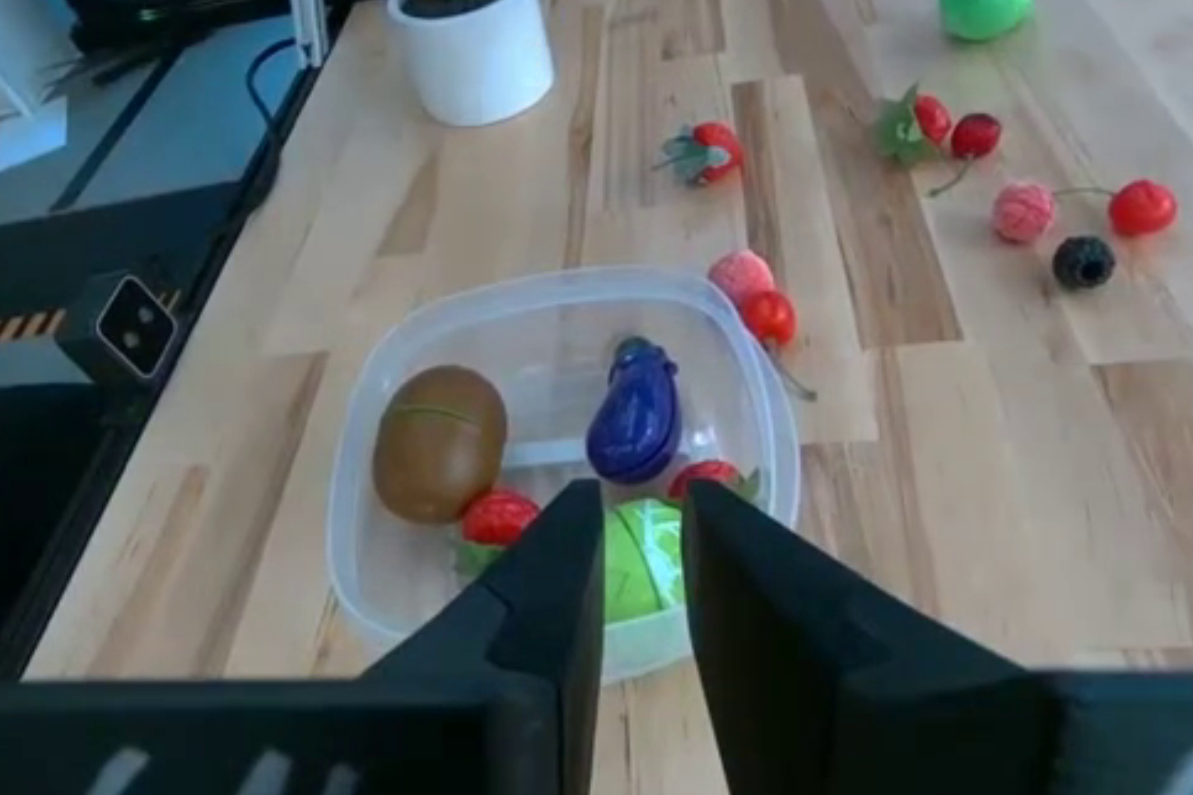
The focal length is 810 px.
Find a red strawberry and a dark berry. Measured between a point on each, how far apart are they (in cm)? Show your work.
Red strawberry: pixel (497, 517), depth ≈ 30.5 cm
Dark berry: pixel (1085, 258), depth ≈ 34.3 cm
Gap in the image plane ≈ 26.9 cm
Depth gap = 34.3 - 30.5 = 3.8 cm
Distance = √(gap in the image plane² + depth gap²) = √(26.9² + 3.8²) = 27.2 cm
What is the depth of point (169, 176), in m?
2.167
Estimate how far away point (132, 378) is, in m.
0.415
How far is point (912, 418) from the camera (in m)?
0.329
